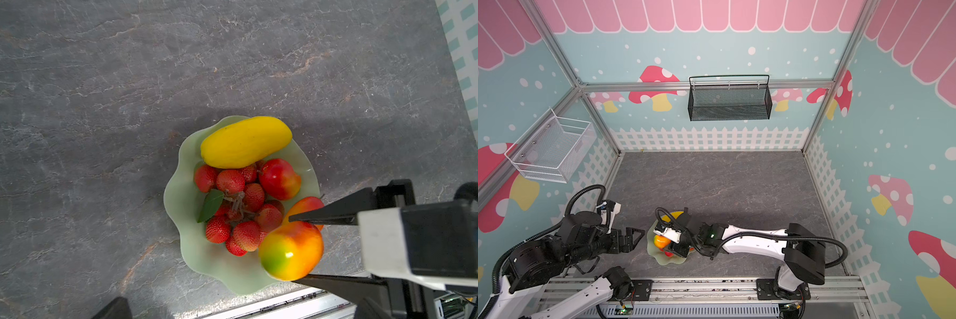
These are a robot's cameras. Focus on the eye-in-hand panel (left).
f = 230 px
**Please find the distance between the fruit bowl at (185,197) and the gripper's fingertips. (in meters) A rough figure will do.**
0.22 meters

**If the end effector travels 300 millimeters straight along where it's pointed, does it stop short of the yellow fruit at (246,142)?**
no

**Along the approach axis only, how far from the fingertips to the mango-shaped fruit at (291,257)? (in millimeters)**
80 millimeters

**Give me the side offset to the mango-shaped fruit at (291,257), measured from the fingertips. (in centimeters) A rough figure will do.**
right 4 centimeters

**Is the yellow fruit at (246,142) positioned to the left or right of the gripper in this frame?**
right

